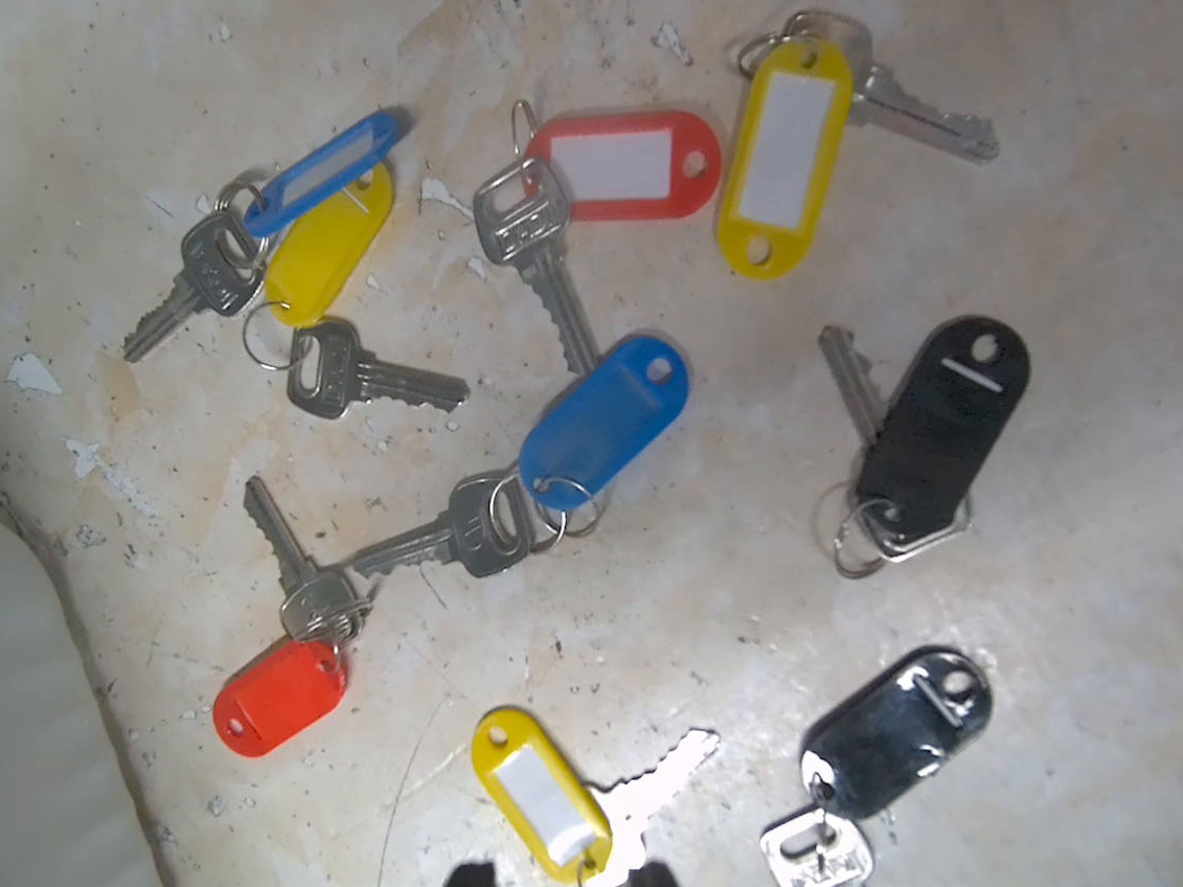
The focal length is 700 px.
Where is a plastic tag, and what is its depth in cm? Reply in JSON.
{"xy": [628, 402], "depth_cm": 17.4}
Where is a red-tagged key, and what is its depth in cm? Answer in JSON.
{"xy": [635, 166], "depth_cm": 17.0}
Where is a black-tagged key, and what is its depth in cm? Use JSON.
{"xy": [970, 371], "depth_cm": 15.9}
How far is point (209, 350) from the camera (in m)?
0.203
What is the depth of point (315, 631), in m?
0.199
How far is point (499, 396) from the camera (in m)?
0.185
